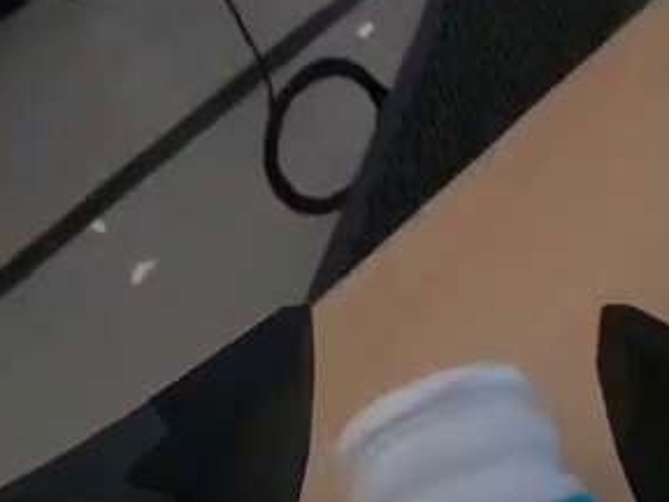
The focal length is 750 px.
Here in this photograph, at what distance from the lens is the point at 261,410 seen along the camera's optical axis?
8.0cm

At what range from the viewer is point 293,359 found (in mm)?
91

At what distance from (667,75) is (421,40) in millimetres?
660

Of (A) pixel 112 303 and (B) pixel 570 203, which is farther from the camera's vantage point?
(A) pixel 112 303

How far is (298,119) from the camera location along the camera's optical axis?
4.745 ft

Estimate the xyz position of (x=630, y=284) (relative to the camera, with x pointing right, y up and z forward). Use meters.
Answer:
(0.069, -0.008, 0.170)

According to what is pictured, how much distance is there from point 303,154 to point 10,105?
90.8 centimetres

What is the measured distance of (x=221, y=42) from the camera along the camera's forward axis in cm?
181.1

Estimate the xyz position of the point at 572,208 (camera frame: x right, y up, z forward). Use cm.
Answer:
(6.0, 1.1, 18.5)

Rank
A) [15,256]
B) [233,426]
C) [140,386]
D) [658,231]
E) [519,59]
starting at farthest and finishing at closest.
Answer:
[15,256]
[140,386]
[519,59]
[658,231]
[233,426]

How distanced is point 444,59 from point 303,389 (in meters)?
0.753

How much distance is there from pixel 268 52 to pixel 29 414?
0.920 meters

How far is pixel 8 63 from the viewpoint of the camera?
2.008 m

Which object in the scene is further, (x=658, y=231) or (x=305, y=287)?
(x=305, y=287)

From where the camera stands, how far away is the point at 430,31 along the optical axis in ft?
2.721

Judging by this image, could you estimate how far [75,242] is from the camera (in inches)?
62.85

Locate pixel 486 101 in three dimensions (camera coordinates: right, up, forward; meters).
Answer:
(0.157, 0.154, 0.757)

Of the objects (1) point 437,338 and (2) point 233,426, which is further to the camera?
(1) point 437,338

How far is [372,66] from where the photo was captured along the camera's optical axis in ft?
5.339

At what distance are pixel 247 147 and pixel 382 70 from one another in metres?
0.334

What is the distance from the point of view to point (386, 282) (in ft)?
0.619

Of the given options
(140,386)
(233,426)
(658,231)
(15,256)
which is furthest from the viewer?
(15,256)

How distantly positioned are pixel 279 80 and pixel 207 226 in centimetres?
40.0
